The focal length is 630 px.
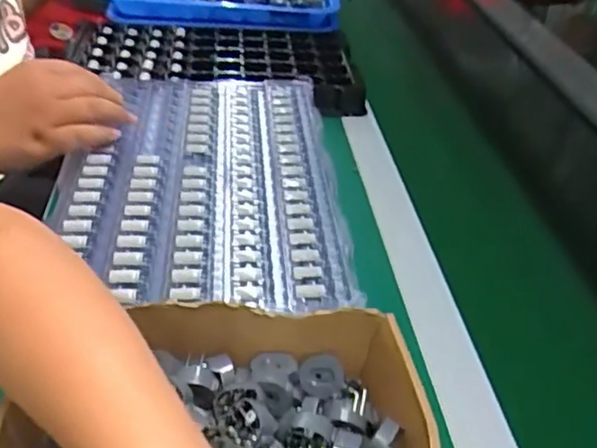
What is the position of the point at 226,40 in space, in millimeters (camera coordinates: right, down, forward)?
(-94, -240, 817)

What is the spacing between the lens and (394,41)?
1.03m

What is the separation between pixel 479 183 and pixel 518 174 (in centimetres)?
28.6

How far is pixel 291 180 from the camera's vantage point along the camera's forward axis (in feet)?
1.79

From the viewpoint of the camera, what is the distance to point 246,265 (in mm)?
454

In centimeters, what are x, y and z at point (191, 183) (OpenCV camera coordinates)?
(-9.2, -3.4, 53.6)

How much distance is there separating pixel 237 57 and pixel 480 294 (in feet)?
3.04

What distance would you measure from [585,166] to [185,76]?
1.14 metres

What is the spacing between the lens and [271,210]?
1.695ft

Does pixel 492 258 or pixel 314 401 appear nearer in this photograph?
pixel 314 401

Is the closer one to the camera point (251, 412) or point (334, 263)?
point (251, 412)

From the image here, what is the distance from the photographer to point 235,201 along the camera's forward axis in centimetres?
51.6

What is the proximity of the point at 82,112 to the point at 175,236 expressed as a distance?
163mm

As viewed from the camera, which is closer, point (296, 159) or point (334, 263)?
point (334, 263)

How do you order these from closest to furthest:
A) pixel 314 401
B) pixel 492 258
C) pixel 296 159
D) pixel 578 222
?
pixel 314 401 < pixel 296 159 < pixel 492 258 < pixel 578 222

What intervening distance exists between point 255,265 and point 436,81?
81.3 cm

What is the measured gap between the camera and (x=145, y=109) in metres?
0.66

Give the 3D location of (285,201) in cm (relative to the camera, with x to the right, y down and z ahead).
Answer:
(-1.1, -1.9, 52.3)

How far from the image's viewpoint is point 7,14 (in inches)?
28.85

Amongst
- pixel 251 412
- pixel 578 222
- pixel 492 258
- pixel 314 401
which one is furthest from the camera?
pixel 578 222

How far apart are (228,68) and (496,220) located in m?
0.86

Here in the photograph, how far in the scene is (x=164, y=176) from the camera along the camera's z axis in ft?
1.79

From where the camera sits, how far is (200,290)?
0.43 metres
